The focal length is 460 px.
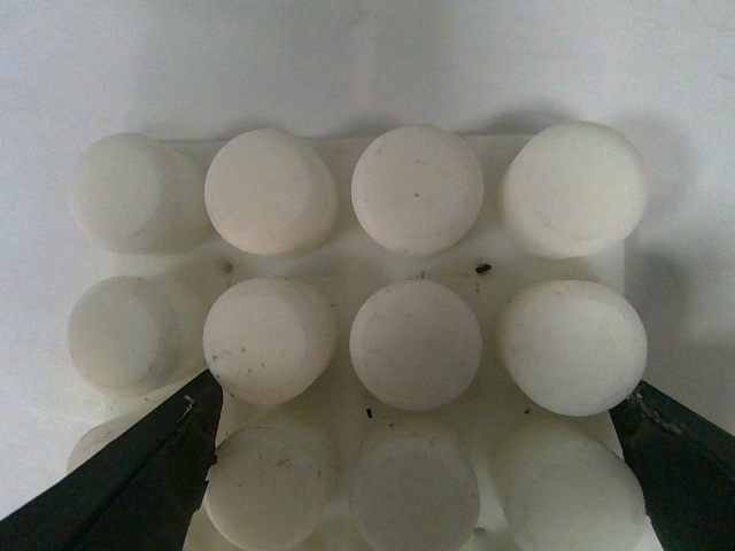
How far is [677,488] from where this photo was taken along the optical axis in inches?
3.16

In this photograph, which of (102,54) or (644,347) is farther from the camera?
(102,54)

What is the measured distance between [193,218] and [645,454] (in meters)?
0.10

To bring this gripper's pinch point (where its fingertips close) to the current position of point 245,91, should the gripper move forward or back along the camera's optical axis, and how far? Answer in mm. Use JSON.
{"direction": "forward", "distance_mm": 20}

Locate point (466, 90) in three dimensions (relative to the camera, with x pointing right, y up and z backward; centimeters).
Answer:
(2.4, 4.7, -11.2)

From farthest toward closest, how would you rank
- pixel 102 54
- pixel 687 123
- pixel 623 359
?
1. pixel 102 54
2. pixel 687 123
3. pixel 623 359

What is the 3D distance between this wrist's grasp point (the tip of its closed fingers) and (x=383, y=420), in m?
0.009

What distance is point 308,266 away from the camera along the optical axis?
105 millimetres

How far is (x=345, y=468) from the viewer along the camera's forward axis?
4.05 inches

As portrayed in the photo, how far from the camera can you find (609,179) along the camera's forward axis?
81 millimetres

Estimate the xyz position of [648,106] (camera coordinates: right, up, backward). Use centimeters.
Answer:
(6.5, 4.1, -10.5)

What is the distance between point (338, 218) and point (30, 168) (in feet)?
0.32

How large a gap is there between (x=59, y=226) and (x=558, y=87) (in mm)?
138

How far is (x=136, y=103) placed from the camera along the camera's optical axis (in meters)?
0.12

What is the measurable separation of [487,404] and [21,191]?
5.52 inches

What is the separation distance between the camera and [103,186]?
0.10 meters

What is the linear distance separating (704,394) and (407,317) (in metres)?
0.07

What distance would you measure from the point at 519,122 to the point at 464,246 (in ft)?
0.12

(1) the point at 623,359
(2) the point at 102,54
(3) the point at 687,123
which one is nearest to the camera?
(1) the point at 623,359

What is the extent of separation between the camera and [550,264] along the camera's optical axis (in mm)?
98

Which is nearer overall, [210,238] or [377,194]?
[377,194]

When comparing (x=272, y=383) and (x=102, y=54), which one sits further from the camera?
(x=102, y=54)

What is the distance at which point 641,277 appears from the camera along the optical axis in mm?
106

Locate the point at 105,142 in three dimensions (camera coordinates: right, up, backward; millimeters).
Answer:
(-55, 29, -95)

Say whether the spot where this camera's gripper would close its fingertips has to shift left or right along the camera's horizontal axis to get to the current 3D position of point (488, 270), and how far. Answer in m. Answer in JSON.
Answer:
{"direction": "right", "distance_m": 0.018}

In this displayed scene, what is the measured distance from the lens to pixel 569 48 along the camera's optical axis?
108 millimetres

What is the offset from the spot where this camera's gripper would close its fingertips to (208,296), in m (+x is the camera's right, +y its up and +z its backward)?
(-0.046, 0.019, -0.008)
